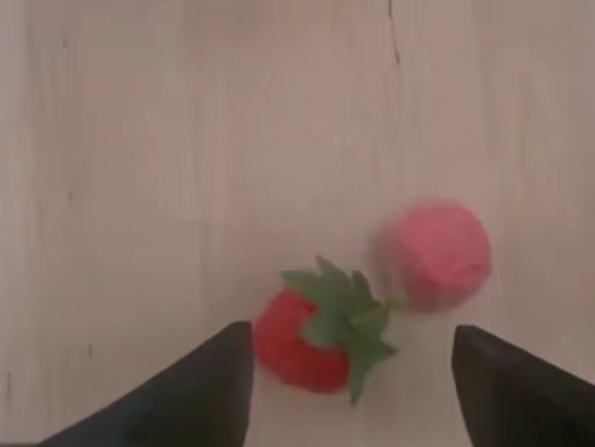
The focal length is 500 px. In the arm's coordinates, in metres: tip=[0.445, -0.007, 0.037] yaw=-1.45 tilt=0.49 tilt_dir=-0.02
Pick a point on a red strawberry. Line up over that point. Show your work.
Red strawberry: pixel (311, 339)
Spot straight below the gripper: (339, 357)
Offset right in the picture: about -0.007 m
Offset up in the picture: about 0.005 m
Picture right, in the arm's axes = (cos(yaw), sin(yaw)) = (cos(-1.45), sin(-1.45)) = (0.121, -0.993)
Picture up, in the arm's axes = (-sin(yaw), cos(yaw)) = (0.993, 0.121)
Move = offset right * picture right + offset up * picture up = -0.007 * (0.121, -0.993) + 0.005 * (0.993, 0.121) = (0.004, 0.008) m
New position = tip + move = (0.445, -0.007) + (0.004, 0.008) = (0.449, 0.001) m
Distance to move = sqrt(0.004^2 + 0.008^2) = 0.009 m
Lined up to begin with (within 0.02 m)? 0.009 < 0.02, so yes
